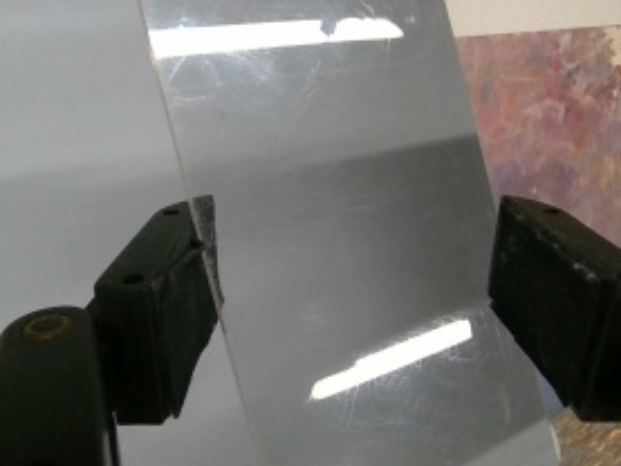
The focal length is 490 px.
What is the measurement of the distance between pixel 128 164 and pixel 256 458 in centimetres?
10.2

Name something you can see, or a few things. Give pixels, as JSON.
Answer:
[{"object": "clear acrylic sheet", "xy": [341, 243]}]

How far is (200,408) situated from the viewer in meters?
0.15

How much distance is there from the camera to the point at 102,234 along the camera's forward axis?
15.0 cm

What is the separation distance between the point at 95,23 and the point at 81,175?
51mm

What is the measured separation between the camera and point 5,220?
0.462 ft

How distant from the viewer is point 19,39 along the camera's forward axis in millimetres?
149

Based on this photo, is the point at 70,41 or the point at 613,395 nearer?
the point at 613,395

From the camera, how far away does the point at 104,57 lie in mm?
158

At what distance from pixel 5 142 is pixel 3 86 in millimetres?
17

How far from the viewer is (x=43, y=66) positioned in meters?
0.15

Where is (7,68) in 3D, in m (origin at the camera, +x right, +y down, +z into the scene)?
(-0.090, -0.049, 0.147)

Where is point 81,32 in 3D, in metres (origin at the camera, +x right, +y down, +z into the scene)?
(-0.073, -0.064, 0.156)

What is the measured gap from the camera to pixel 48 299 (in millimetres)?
142

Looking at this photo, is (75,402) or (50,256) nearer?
(75,402)

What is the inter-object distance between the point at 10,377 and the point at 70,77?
0.12m

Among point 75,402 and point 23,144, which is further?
point 23,144

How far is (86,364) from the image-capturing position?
65 mm
